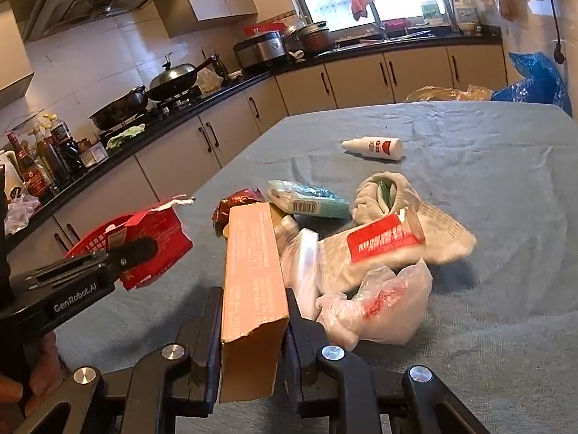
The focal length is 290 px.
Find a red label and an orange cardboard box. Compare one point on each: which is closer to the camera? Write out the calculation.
Red label: at (386, 233), depth ≈ 19.1 cm
Orange cardboard box: at (254, 309), depth ≈ 9.6 cm
Compare the depths: 9.6 < 19.1
Answer: orange cardboard box
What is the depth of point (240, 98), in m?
1.49
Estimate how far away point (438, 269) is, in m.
0.19
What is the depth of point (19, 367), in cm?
11.4
